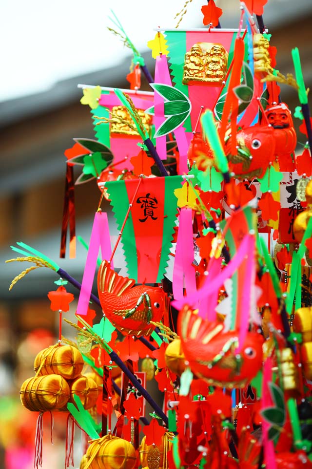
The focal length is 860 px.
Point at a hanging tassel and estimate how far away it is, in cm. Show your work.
Pixel: (68, 215)
Opposite edges: (69, 164), (70, 258)
Apparent size = √((70 − 69)² + (258 − 164)²) = 94 px
Physical size ≈ 10.4 cm
Distance = focal length × physical size / apparent size = 860 × 10.4 / 94 = 95.1 cm
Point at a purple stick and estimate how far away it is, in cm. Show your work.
Pixel: (97, 301)
Opposite edges: (59, 269), (154, 350)
Apparent size = √((154 − 59)² + (350 − 269)²) = 125 px
Physical size ≈ 12.9 cm
Distance = focal length × physical size / apparent size = 860 × 12.9 / 125 = 88.8 cm
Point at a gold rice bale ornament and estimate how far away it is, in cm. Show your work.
Pixel: (45, 393)
Opposite edges: (19, 395), (69, 391)
Apparent size = √((69 − 19)² + (395 − 391)²) = 50 px
Physical size ≈ 5.0 cm
Distance = focal length × physical size / apparent size = 860 × 5.0 / 50 = 86.0 cm
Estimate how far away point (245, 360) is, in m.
0.648
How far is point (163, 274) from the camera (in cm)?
84.7
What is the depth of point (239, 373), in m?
0.650
